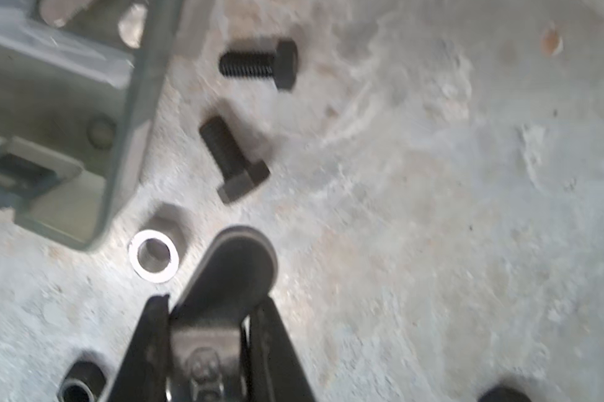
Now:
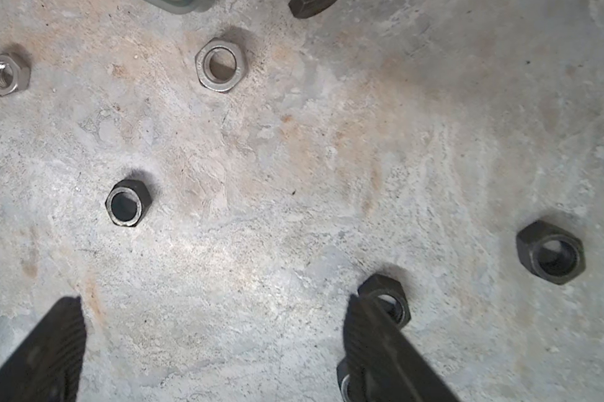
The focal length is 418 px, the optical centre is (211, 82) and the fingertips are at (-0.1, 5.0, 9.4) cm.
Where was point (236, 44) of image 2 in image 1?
[169, 229]
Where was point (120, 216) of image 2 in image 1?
out of view
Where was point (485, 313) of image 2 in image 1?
out of view
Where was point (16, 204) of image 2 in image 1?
out of view
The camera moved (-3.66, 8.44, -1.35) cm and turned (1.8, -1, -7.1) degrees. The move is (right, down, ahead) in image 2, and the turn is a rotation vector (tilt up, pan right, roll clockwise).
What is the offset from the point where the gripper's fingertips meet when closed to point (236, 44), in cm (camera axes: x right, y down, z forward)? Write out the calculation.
Same point in image 1: (169, 229)
Lens distortion: small
Without the rotation = (169, 229) rotated by (-1.8, 1, 7.1) degrees = (157, 238)
Shift in y = 238 - 44 = 194 px
Pixels from centre = 238 - 82 = 156 px
Depth = (focal length * move down - pixels from centre * move ahead) / shift = (418 * 8.44 - 156 * (-1.35)) / 194 = (3527.92 - (-210.6)) / 194 = 3738.52 / 194 = 19.3 cm
Right of the camera: about 1.2 cm
Down from the camera: about -1.6 cm
From the fingertips = (right, down, depth) - fingertips = (1.2, -1.6, 19.3) - (-0.1, 5.0, 9.4) = (1.3, -6.6, 9.9) cm
Would closing now pinch that exact spot? no
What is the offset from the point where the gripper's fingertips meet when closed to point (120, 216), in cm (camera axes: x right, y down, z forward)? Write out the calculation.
Same point in image 1: out of view, so can't triangulate
Depth by eye: about 22.1 cm
Right of the camera: about -4.8 cm
Down from the camera: about 6.6 cm
From the fingertips = (right, down, depth) - fingertips = (-4.8, 6.6, 22.1) - (-0.1, 5.0, 9.4) = (-4.7, 1.6, 12.7) cm
Would closing now pinch that exact spot? no
